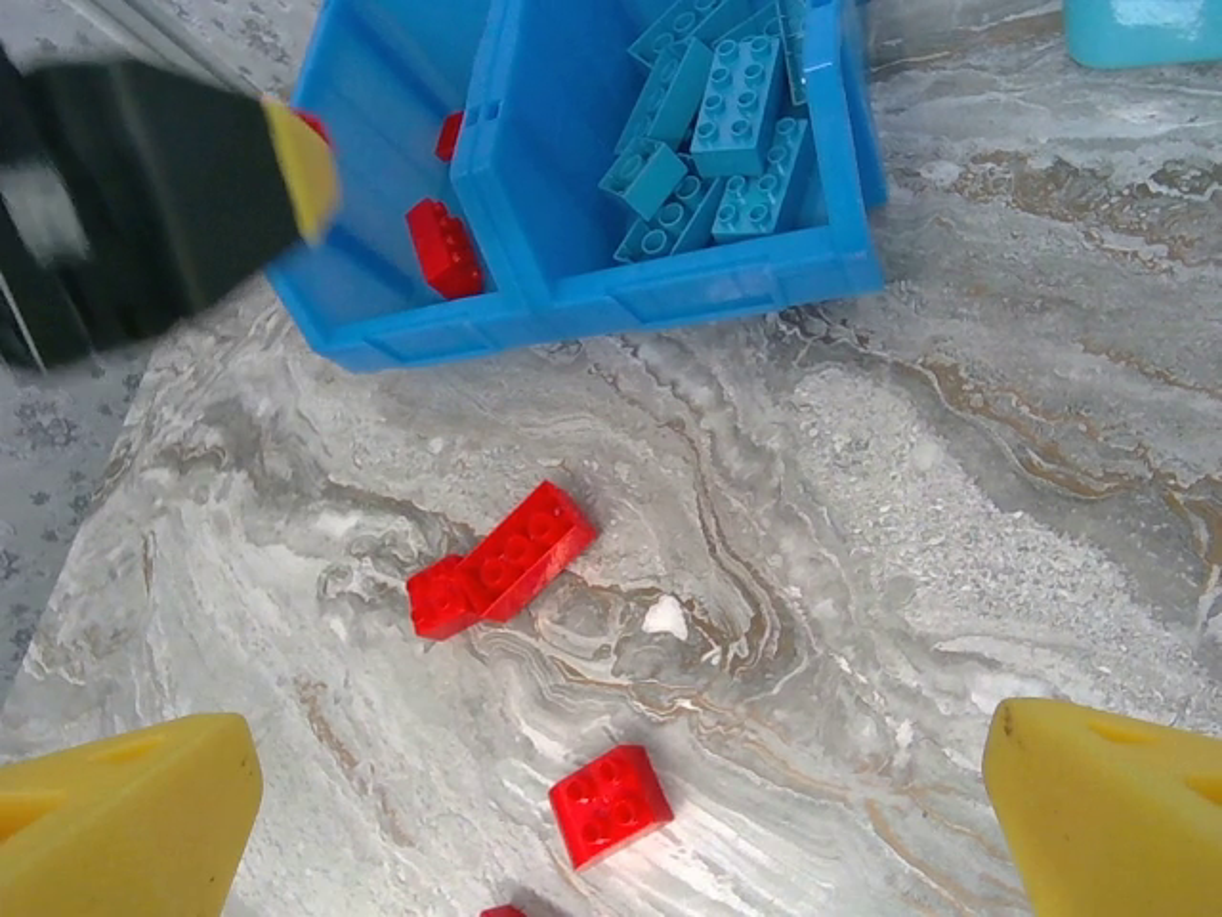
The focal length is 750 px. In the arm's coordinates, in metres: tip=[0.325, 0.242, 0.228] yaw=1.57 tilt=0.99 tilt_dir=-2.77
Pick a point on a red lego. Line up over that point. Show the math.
Red lego: at (613, 801)
Spot straight below the gripper: (913, 786)
Offset right in the image ≈ -0.109 m
Offset up in the image ≈ -0.002 m
Image right, in the arm's axes = (cos(yaw), sin(yaw)) = (cos(1.57), sin(1.57)) = (0.001, 1.000)
Image up, in the arm's axes = (-sin(yaw), cos(yaw)) = (-1.000, 0.001)
Move = offset right × image right + offset up × image up = -0.109 × (0.001, 1.000) + (-0.002) × (-1.000, 0.001) = (0.002, -0.109) m
Goal = tip + move = (0.325, 0.242) + (0.002, -0.109) = (0.327, 0.133) m
Length of the move = √(0.002² + (-0.109)²) = 0.109 m
Already lined up (within 0.02 m)? 0.109 ≥ 0.02, so no
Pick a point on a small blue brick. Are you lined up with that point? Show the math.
Small blue brick: at (739, 104)
Spot straight below the gripper: (913, 786)
Offset right in the image ≈ -0.014 m
Offset up in the image ≈ 0.283 m
Image right, in the arm's axes = (cos(yaw), sin(yaw)) = (cos(1.57), sin(1.57)) = (0.001, 1.000)
Image up, in the arm's axes = (-sin(yaw), cos(yaw)) = (-1.000, 0.001)
Move = offset right × image right + offset up × image up = -0.014 × (0.001, 1.000) + 0.283 × (-1.000, 0.001) = (-0.283, -0.014) m
Goal = tip + move = (0.325, 0.242) + (-0.283, -0.014) = (0.042, 0.228) m
Length of the move = √((-0.283)² + (-0.014)²) = 0.283 m
Lined up (within 0.02 m)? 0.283 ≥ 0.02, so no
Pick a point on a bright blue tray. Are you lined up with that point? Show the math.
Bright blue tray: at (545, 77)
Spot straight below the gripper: (913, 786)
Offset right in the image ≈ -0.092 m
Offset up in the image ≈ 0.304 m
Image right, in the arm's axes = (cos(yaw), sin(yaw)) = (cos(1.57), sin(1.57)) = (0.001, 1.000)
Image up, in the arm's axes = (-sin(yaw), cos(yaw)) = (-1.000, 0.001)
Move = offset right × image right + offset up × image up = -0.092 × (0.001, 1.000) + 0.304 × (-1.000, 0.001) = (-0.304, -0.092) m
Goal = tip + move = (0.325, 0.242) + (-0.304, -0.092) = (0.021, 0.150) m
Length of the move = √((-0.304)² + (-0.092)²) = 0.318 m
Lined up (within 0.02 m)? 0.318 ≥ 0.02, so no
